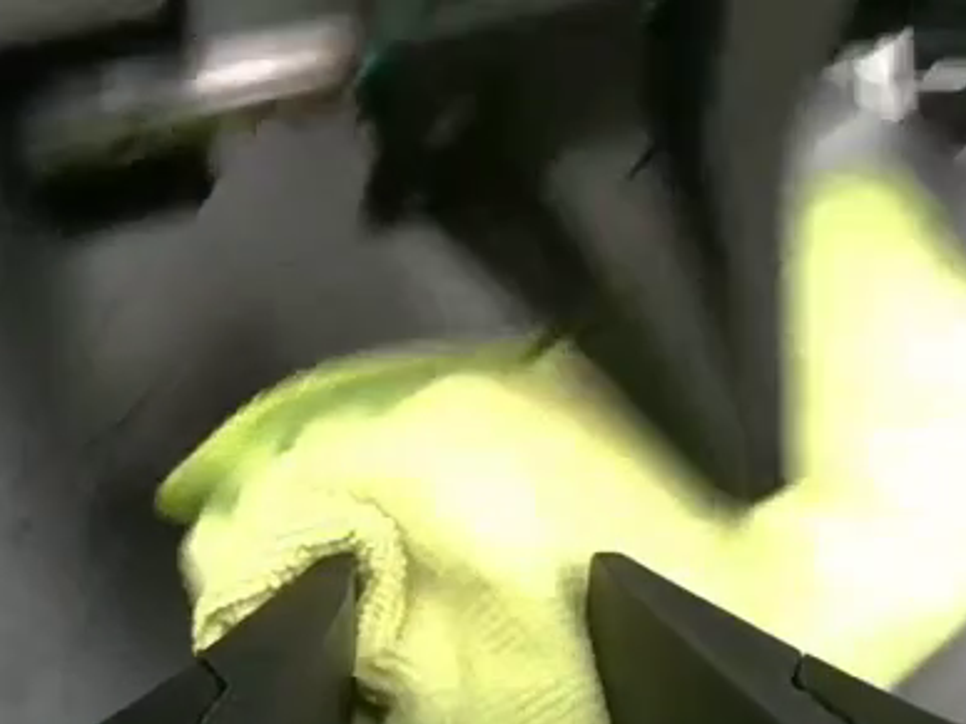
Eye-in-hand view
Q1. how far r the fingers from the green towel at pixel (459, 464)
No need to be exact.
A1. 3 cm

